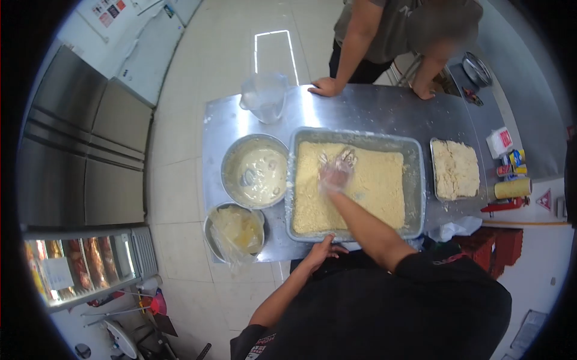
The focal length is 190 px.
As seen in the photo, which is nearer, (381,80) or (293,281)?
(293,281)

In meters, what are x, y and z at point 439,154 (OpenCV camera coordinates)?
(0.625, -0.121, 0.646)

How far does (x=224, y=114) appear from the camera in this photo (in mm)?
700

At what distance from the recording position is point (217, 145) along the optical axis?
67.9 centimetres

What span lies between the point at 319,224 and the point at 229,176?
343mm

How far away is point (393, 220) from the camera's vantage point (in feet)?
1.995

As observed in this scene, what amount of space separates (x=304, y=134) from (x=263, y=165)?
0.201m

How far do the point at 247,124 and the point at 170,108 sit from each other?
63.66 inches

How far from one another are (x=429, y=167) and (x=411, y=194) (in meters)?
0.258

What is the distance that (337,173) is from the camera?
0.542 meters

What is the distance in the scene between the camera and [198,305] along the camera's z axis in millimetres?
1493

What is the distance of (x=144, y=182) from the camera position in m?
1.484

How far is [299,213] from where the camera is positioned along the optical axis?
0.552 m

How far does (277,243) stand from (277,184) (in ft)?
0.714

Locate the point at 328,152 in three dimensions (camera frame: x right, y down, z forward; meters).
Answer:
(0.093, -0.094, 0.591)

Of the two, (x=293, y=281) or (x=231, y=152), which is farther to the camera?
(x=231, y=152)

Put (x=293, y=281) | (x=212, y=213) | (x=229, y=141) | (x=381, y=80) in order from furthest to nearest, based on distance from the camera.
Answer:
(x=381, y=80) → (x=229, y=141) → (x=212, y=213) → (x=293, y=281)

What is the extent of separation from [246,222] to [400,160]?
61.2 cm

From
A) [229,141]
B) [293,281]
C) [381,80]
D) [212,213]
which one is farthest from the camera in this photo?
[381,80]

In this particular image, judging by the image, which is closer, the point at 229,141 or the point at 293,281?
the point at 293,281

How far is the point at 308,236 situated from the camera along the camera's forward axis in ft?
1.687

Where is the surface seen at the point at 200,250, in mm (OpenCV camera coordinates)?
(-930, 652, 1450)

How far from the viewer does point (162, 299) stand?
138.1cm
